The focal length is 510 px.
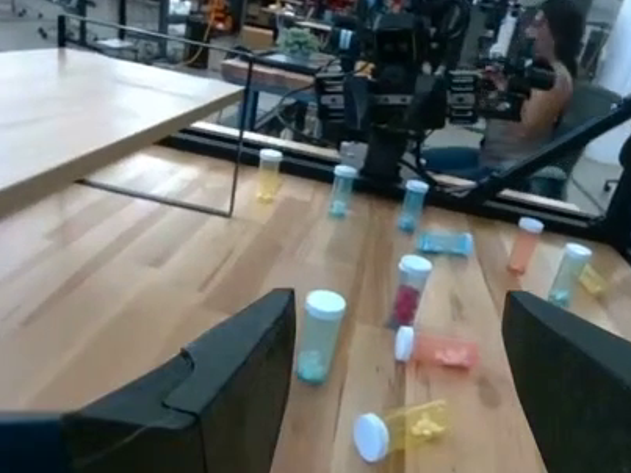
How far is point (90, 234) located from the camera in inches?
19.55

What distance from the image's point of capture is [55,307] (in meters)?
0.391

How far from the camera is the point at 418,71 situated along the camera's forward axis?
0.557 m

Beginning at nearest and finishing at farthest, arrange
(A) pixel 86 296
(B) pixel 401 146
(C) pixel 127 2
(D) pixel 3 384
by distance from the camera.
(D) pixel 3 384 < (A) pixel 86 296 < (B) pixel 401 146 < (C) pixel 127 2

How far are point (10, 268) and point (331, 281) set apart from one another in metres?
0.266

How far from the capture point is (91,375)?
334 mm

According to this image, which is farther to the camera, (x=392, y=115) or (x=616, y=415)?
(x=392, y=115)

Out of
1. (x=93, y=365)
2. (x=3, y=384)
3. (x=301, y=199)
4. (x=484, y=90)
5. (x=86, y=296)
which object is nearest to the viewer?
(x=3, y=384)

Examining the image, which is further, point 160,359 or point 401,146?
point 401,146

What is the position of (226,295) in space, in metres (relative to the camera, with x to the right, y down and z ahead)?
(-0.074, 0.050, 0.441)

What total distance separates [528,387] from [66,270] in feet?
1.381

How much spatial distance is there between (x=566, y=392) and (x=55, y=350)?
13.65 inches

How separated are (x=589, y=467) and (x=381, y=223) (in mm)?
575

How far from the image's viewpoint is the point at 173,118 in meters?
0.370

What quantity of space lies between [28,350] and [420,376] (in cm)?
26.9

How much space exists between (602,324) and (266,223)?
37.4 centimetres

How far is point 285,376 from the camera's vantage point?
0.097 metres

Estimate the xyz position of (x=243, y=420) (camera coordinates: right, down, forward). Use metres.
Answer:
(-0.010, 0.025, 0.072)

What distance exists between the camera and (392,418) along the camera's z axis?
334 millimetres

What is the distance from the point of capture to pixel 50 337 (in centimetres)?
36.0

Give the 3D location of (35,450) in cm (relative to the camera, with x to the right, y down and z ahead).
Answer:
(-1.9, 1.4, 3.6)

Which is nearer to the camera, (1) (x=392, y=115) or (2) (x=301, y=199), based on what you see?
(1) (x=392, y=115)

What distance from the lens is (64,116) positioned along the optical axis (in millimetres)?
326
